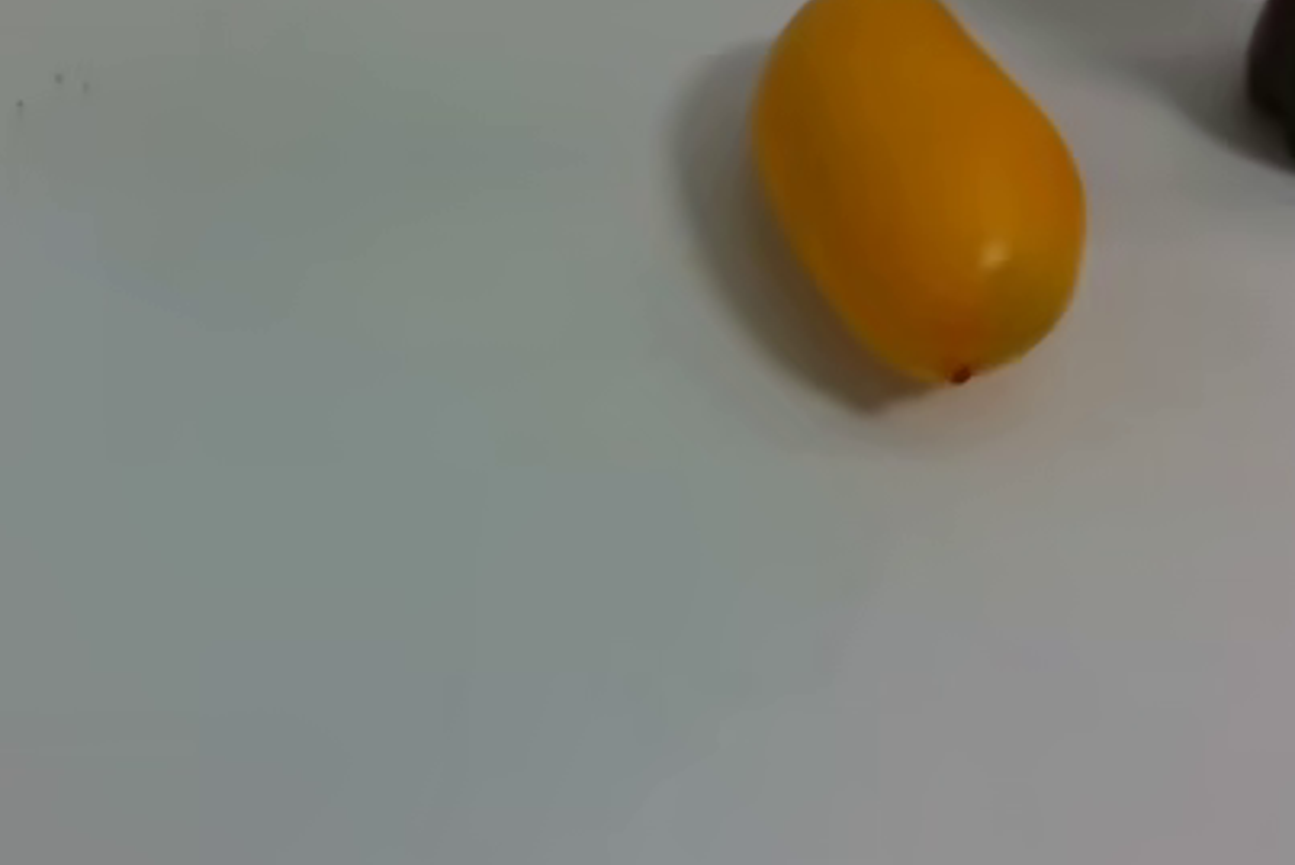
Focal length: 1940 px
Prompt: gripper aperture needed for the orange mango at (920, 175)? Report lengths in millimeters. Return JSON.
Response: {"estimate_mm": 63}

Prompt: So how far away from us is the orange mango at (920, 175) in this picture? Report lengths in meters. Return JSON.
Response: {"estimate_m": 0.436}

